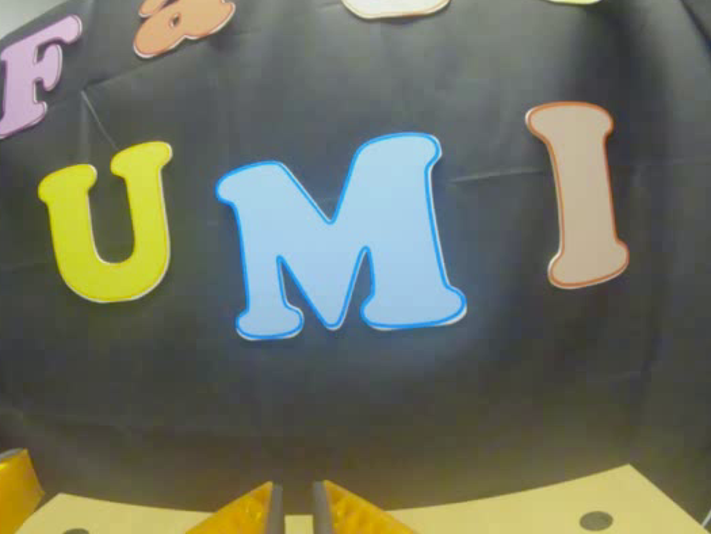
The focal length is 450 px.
**Question:** Tell me if the surface at (7, 80) is beyond 300 millimetres from the camera. (yes/no)
**Answer:** yes

**Question:** The surface at (7, 80) and the surface at (530, 434): distance (millimeters)? Leave out the unit.
**Answer:** 1303

**Question:** What's the range from the camera to the surface at (312, 117) (millimeters)? Leave out the unit.
**Answer:** 611

**Question:** The surface at (103, 396) — depth (millimeters)? Leave out the unit.
**Answer:** 642

